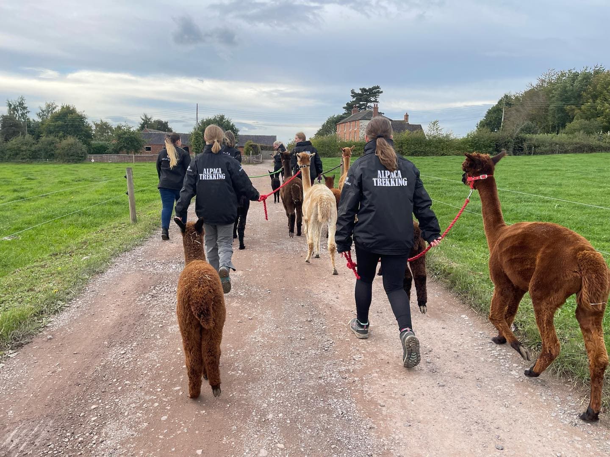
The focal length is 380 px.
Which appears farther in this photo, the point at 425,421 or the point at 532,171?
the point at 532,171

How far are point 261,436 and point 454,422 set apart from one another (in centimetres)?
147

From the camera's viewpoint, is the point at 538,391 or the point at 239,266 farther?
the point at 239,266

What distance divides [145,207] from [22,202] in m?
4.74

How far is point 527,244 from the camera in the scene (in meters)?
3.41

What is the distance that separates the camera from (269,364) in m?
3.77

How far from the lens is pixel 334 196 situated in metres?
7.88

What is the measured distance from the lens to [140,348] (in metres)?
4.07

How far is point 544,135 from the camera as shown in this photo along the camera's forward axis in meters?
37.7

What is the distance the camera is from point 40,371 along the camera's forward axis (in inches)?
142

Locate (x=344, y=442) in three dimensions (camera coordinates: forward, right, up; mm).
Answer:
(2768, 286, -1544)

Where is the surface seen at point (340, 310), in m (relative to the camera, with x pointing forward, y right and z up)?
(4.98, 0.46, -1.06)

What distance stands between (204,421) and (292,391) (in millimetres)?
770

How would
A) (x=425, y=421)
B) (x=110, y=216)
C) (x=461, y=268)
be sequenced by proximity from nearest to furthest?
(x=425, y=421) < (x=461, y=268) < (x=110, y=216)

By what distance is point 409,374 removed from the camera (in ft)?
11.7

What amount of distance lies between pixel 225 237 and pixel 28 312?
8.11 ft

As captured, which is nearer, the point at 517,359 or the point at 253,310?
the point at 517,359

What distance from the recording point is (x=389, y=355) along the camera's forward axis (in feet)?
12.8

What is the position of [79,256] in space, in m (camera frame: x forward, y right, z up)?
(7.24, -4.26, -0.53)

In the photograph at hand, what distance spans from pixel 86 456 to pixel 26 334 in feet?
7.47

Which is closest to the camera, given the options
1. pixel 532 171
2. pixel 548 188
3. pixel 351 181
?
pixel 351 181

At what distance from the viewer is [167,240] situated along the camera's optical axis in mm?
8359

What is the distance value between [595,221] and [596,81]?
184ft
